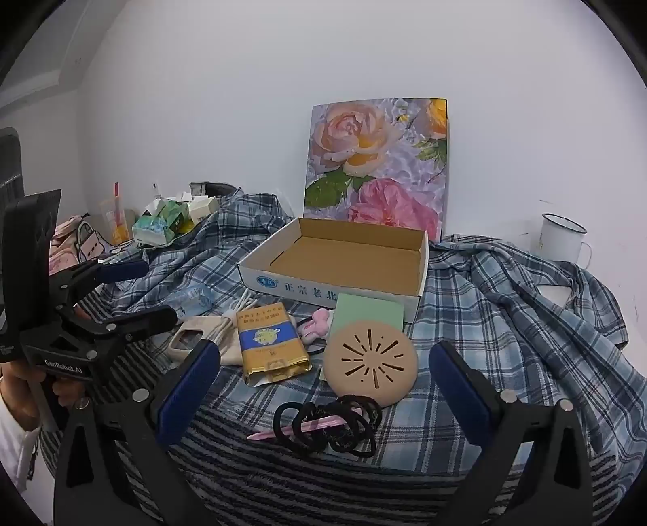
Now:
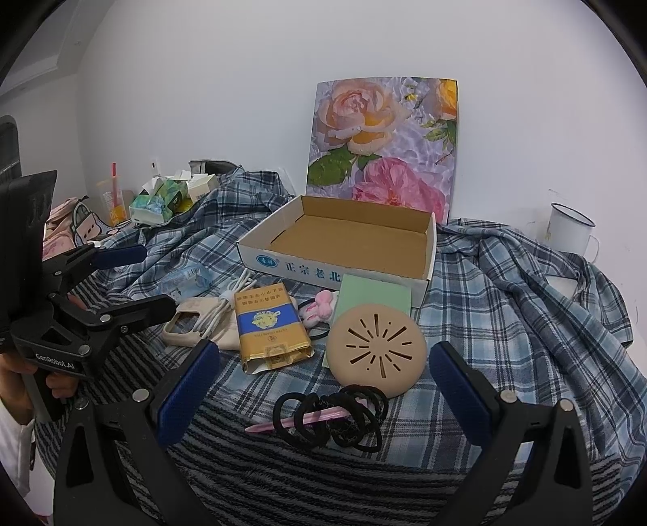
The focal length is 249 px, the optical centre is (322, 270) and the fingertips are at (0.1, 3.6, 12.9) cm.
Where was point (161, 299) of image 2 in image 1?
[163, 309]
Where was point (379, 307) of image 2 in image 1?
[372, 323]
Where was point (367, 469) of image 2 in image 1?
[362, 472]
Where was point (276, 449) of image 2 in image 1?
[276, 455]
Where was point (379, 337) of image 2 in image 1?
[373, 350]
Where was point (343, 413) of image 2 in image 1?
[339, 421]
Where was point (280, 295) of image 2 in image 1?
[279, 314]
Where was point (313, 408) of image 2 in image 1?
[311, 417]
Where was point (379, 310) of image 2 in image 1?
[372, 325]
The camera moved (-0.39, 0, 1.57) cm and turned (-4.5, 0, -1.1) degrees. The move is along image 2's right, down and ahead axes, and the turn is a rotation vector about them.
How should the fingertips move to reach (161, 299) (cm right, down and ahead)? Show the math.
Match in image 1: (163, 309)
Lens distortion: too large to triangulate
Depth: about 12.9 cm
Right of the camera: about -9.9 cm
Down from the camera: about 1.8 cm
Offset = (right, down, depth) - fingertips = (-9.9, 1.8, 12.9) - (0.1, 3.6, 12.9) = (-10.0, -1.8, 0.0) cm
Between the fingers? no
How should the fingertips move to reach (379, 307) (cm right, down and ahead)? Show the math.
Match in image 1: (372, 323)
Lens distortion: small
Corrected for the turn = (372, 323) rotated by (4.5, 0, 1.1) degrees = (370, 304)
Shift in x = 370 - 379 = -9 px, too small to triangulate
Depth: about 20.3 cm
Right of the camera = (x - centre x) * depth / focal length = (379 - 322) * 20.3 / 249 = 4.6 cm
Down from the camera = (y - centre y) * depth / focal length = (307 - 270) * 20.3 / 249 = 3.0 cm
Offset = (right, down, depth) - fingertips = (4.6, 3.0, 20.3) - (0.1, 3.6, 12.9) = (4.5, -0.6, 7.4) cm
Between the fingers? no
